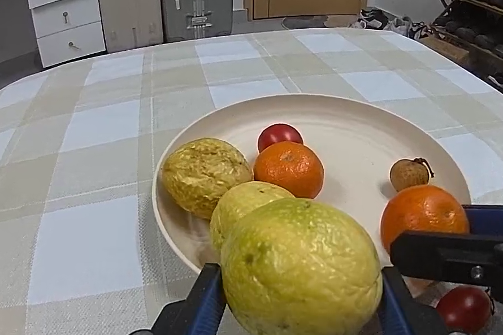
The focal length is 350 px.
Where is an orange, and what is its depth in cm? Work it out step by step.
Position in the image: (288, 165)
Opposite edges: (259, 153), (323, 180)
Apparent size = sqrt((323 - 259)**2 + (180 - 153)**2) = 69 px
Actual size ~ 4.1 cm
Depth = focal length * actual size / apparent size = 350 * 4.1 / 69 = 20.8 cm
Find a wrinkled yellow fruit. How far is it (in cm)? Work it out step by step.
Position in the image: (247, 196)
Opposite edges: (209, 232), (273, 184)
Apparent size = sqrt((273 - 209)**2 + (232 - 184)**2) = 80 px
Actual size ~ 3.7 cm
Depth = focal length * actual size / apparent size = 350 * 3.7 / 80 = 16.2 cm
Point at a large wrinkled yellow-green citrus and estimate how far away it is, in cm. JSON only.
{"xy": [301, 270], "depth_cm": 9.5}
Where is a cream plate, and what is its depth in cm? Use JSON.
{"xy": [358, 139], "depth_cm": 27.7}
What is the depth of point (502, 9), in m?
1.34
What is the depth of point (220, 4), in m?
1.74
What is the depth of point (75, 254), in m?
0.18
